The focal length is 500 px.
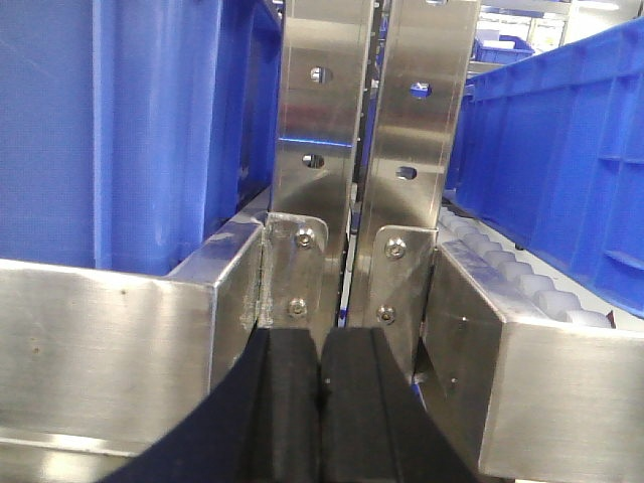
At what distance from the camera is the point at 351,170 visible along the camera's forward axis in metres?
0.307

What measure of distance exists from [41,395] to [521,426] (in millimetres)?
186

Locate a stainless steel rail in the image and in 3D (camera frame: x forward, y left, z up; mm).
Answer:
(112, 352), at (191, 74, -50)

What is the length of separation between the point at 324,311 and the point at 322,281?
2.0cm

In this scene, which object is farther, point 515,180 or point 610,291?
point 515,180

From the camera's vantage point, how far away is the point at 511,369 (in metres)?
0.202

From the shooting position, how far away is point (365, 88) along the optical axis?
298 mm

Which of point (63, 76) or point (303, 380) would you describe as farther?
point (63, 76)

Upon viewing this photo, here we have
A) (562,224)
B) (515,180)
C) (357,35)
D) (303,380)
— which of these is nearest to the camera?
(303,380)

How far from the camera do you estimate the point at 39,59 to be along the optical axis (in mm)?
213

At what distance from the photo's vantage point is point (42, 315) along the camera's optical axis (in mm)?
193

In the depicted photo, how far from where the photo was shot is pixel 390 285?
316 mm

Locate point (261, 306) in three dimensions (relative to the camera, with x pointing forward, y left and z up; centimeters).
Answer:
(33.5, 3.2, -5.8)

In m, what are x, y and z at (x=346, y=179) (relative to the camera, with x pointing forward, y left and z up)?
(0.308, -0.023, 0.025)

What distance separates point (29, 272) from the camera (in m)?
0.193

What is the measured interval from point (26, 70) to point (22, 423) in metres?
0.143

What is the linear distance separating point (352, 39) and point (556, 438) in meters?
0.212

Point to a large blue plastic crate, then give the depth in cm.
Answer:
(120, 122), 22.7 cm

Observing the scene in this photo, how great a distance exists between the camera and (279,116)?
0.974 ft
